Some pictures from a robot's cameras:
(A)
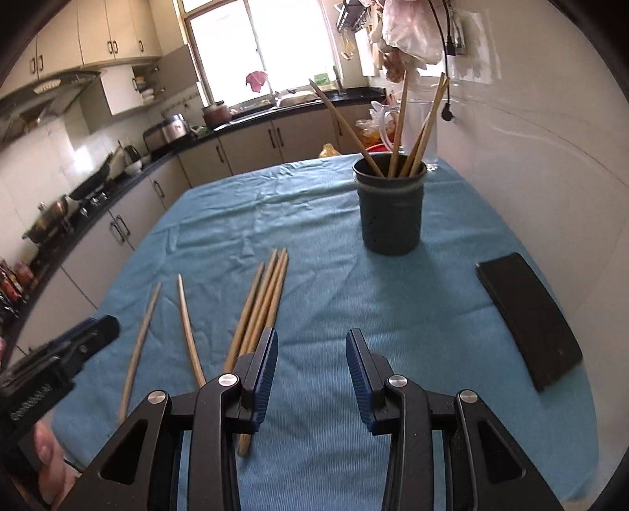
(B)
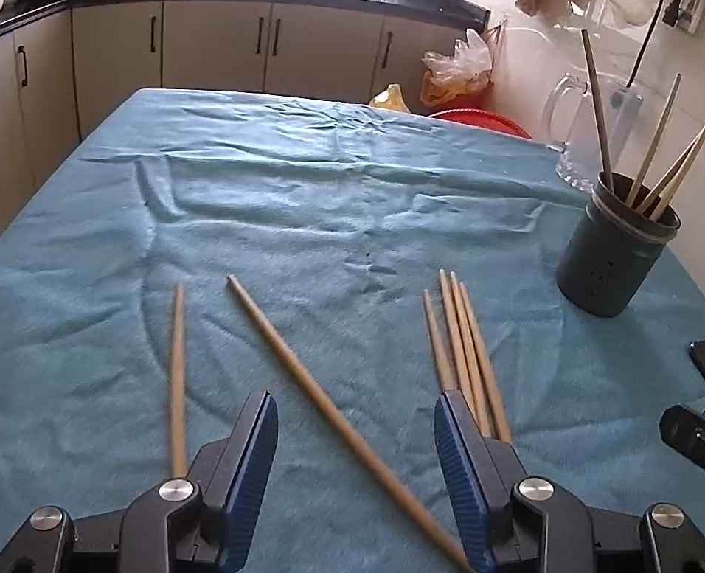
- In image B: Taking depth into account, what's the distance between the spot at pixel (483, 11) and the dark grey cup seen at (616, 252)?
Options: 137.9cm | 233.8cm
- 137.9cm
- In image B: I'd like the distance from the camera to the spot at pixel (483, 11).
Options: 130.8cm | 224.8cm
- 130.8cm
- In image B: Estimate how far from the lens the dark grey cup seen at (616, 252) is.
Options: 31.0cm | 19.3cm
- 31.0cm
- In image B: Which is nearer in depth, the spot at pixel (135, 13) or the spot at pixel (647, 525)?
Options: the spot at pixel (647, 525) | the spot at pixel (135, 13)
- the spot at pixel (647, 525)
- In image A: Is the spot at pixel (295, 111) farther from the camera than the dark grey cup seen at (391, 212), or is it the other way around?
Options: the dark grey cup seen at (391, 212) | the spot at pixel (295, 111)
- the spot at pixel (295, 111)
